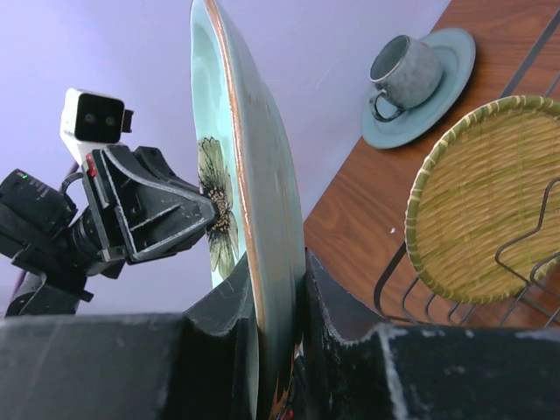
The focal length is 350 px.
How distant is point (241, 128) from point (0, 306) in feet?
2.583

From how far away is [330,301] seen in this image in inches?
3.47

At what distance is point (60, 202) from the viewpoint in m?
0.316

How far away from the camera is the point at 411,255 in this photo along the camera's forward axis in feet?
0.897

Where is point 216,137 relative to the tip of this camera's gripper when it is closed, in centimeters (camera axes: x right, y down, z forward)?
(-4.3, -6.7, 6.9)

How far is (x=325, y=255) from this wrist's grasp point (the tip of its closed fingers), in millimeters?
475

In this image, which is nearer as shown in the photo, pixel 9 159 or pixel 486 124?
pixel 486 124

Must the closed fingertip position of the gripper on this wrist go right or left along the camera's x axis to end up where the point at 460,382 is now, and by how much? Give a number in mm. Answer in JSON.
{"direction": "right", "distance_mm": 17}

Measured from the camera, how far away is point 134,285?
2.349ft

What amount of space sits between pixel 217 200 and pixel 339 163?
0.490 meters

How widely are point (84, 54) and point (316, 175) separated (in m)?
0.440

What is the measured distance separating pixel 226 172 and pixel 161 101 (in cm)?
41.6

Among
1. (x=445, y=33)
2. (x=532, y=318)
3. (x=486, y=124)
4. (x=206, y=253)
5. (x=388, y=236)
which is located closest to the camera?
(x=486, y=124)

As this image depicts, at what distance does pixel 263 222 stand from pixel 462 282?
0.271 meters

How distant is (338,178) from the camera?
67.8cm

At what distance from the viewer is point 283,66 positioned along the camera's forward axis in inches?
23.65

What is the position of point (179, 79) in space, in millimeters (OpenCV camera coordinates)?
(-177, -225, 564)

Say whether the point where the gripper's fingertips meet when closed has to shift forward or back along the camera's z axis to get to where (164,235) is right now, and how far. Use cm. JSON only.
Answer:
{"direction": "forward", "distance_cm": 12.0}

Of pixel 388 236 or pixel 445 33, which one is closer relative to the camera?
pixel 388 236

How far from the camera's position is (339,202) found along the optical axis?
644mm

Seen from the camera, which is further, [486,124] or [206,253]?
[206,253]

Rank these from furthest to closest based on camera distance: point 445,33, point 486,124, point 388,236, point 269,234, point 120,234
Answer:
point 445,33
point 388,236
point 120,234
point 486,124
point 269,234

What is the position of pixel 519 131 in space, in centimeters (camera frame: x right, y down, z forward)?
(18.2, -6.6, 26.7)

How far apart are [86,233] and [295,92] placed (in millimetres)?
445

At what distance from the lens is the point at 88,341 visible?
0.032 m

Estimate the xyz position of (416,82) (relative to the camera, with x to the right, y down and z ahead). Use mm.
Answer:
(190, -194, 500)

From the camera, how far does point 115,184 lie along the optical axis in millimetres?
275
